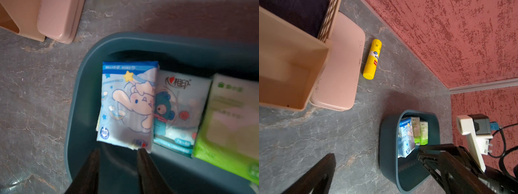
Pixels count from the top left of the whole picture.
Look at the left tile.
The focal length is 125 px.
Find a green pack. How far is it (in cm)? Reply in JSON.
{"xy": [240, 122], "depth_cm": 9.9}
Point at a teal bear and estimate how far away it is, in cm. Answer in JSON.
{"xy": [162, 111], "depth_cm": 12.3}
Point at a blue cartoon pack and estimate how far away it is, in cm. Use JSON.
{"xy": [128, 101], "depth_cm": 11.0}
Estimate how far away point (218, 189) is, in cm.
12.9
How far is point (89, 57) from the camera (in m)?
0.120
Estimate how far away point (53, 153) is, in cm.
24.1
